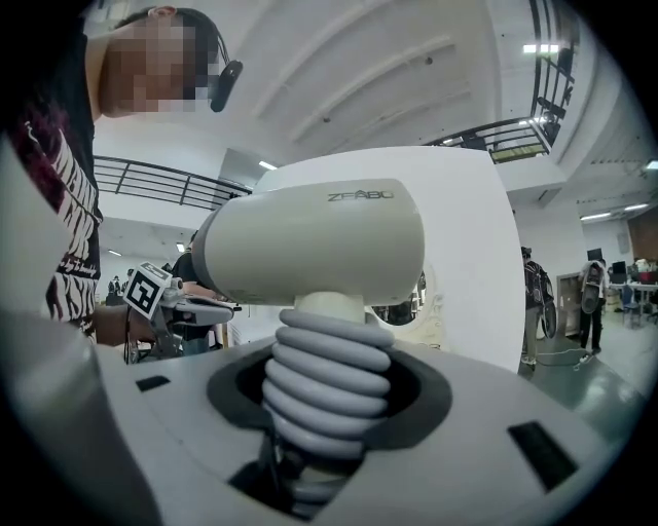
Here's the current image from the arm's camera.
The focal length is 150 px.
Operator: distance from camera to the ribbed grey handle at column 323, row 384 (centimeters)?
Robot: 6.1
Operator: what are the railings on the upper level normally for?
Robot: keeping people from falling
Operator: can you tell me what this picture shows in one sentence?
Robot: a fisheye view of a pale rounded device on a ribbed grey neck, with people around it in a big white indoor space with railings up above.
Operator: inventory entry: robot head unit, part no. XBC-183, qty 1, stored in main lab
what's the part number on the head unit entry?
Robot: XBC-183
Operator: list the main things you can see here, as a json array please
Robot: ["cream cylinder-shaped device", "ribbed grey neck", "white panel", "cube with black and white marker", "person in a dark printed top", "people in the background", "railings", "ceiling lights"]
Operator: Tell me how far into the scene the spot at column 286, row 175 sits, measured from the camera. Use centimeters.
Robot: 222.9
